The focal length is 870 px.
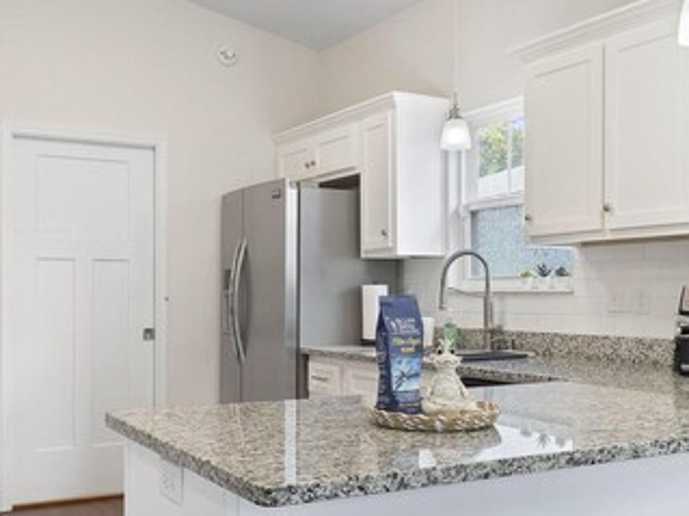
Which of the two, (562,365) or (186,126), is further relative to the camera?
(186,126)

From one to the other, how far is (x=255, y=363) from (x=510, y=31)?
2.14m

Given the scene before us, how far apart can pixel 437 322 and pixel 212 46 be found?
218 centimetres

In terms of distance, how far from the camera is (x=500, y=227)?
13.8 feet

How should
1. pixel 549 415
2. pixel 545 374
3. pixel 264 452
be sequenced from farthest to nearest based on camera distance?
pixel 545 374 > pixel 549 415 > pixel 264 452

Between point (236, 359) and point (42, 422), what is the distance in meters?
1.09

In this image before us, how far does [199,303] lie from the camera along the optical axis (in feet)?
16.8

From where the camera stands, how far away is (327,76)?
550 centimetres

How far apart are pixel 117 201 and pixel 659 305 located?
120 inches

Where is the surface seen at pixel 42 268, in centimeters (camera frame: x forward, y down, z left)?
(476, 6, 164)

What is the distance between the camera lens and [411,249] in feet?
14.1

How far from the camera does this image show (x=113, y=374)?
16.1 ft

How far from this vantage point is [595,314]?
11.6ft

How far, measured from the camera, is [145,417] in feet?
6.01

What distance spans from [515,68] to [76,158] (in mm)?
2436

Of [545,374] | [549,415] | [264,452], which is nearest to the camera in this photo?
[264,452]

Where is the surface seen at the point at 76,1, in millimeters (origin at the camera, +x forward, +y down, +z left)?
(4846, -1399, 1461)

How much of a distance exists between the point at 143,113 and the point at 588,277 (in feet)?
8.96

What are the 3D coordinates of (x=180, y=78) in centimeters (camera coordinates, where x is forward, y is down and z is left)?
(512, -104, 95)

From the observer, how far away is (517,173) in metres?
4.08

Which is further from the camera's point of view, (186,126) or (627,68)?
(186,126)

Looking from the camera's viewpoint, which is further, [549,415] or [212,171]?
[212,171]

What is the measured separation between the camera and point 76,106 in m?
4.83
